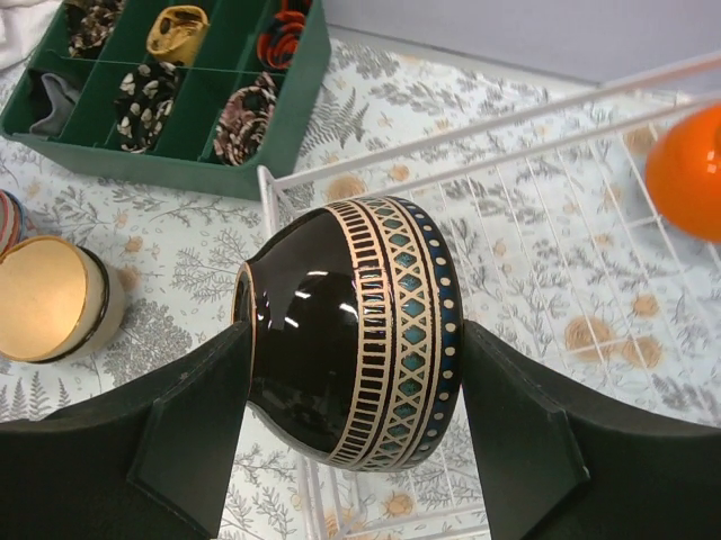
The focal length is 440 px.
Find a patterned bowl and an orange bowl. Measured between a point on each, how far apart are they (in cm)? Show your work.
Patterned bowl: pixel (63, 298), depth ≈ 38.2 cm
Orange bowl: pixel (684, 160), depth ≈ 31.7 cm
Difference in the image plane ≈ 50.4 cm
Depth difference = 38.2 - 31.7 = 6.5 cm
Distance = √(difference in the image plane² + depth difference²) = √(50.4² + 6.5²) = 50.8 cm
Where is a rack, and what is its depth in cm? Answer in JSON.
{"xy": [564, 224], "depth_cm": 40.2}
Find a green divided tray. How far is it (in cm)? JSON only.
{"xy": [184, 162], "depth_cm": 39.3}
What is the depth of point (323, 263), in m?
0.141
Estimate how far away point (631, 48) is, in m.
0.407
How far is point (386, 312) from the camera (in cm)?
13.3
